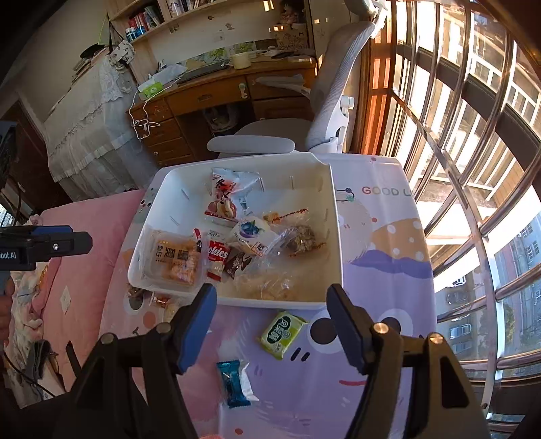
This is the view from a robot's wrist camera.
Measure how far the bin at column 314, row 176 and the green packet at column 283, row 334 are from each other. No need to be exact. Write numbers in words.
Answer: Twenty-eight centimetres.
how far past the green packet at column 283, row 334 is the bin at column 314, row 176, depth-wise
No need to be exact. Write numbers in words.
Answer: Eleven centimetres.
Which of these two is further from the camera: the spot at pixel column 156, row 87, the blue candy at column 233, row 378?
Answer: The spot at pixel column 156, row 87.
